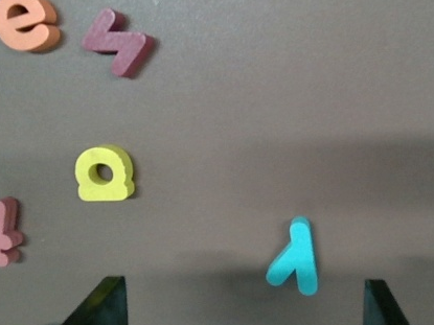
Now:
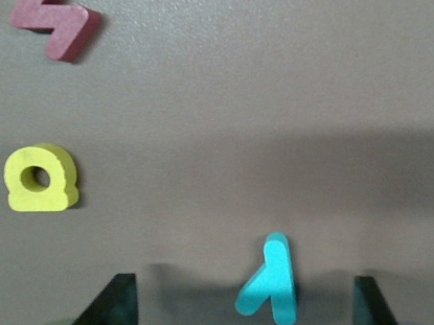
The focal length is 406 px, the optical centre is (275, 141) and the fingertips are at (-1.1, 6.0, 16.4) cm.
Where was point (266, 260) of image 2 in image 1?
[291, 239]
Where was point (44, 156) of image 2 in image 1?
[108, 155]
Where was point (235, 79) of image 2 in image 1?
[265, 90]
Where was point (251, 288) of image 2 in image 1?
[279, 263]
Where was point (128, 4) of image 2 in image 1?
[176, 30]
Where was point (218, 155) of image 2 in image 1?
[250, 152]
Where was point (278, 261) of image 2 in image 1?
[302, 240]
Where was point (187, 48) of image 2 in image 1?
[225, 65]
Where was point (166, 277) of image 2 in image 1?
[207, 256]
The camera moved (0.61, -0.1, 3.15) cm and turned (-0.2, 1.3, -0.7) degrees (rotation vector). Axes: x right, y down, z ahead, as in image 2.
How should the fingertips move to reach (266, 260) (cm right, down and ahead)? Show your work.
Match in image 1: (291, 239)
Lens distortion: small
Corrected for the turn = (291, 239) rotated by (0.2, -1.3, 0.7) degrees = (281, 238)
Disparity in y = 238 − 260 = -22 px
Pixels from centre = 238 − 141 = 97 px
Depth = (focal length × move down − pixels from centre × move ahead) / disparity = (406 × (-0.1) − 97 × 3.15) / (-22) = (-40.6 − 305.55) / (-22) = -346.15 / (-22) = 15.7 cm
Right of the camera = (x − centre x) × depth / focal length = (266 − 275) × 15.7 / 406 = -0.3 cm
Down from the camera = (y − centre y) × depth / focal length = (260 − 141) × 15.7 / 406 = 4.6 cm
Offset = (right, down, depth) − fingertips = (-0.3, 4.6, 15.7) − (-1.1, 6.0, 16.4) = (0.8, -1.4, -0.7) cm
Is that point where the fingertips would close? maybe
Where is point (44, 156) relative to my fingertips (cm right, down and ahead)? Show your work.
Match in image 1: (108, 155)
Lens distortion: small
Corrected for the turn = (108, 155) rotated by (0.2, -1.3, 0.7) degrees = (97, 152)
Disparity in x = 97 − 44 = 53 px
Pixels from centre = 97 − 275 = -178 px
Depth = (focal length × move right − pixels from centre × move ahead) / disparity = (406 × 0.61 − (-178) × 3.15) / 53 = (247.66 − (-560.7)) / 53 = 808.36 / 53 = 15.3 cm
Right of the camera = (x − centre x) × depth / focal length = (44 − 275) × 15.3 / 406 = -8.7 cm
Down from the camera = (y − centre y) × depth / focal length = (156 − 141) × 15.3 / 406 = 0.6 cm
Offset = (right, down, depth) − fingertips = (-8.7, 0.6, 15.3) − (-1.1, 6.0, 16.4) = (-7.6, -5.4, -1.1) cm
Is that point where the fingertips would close? no
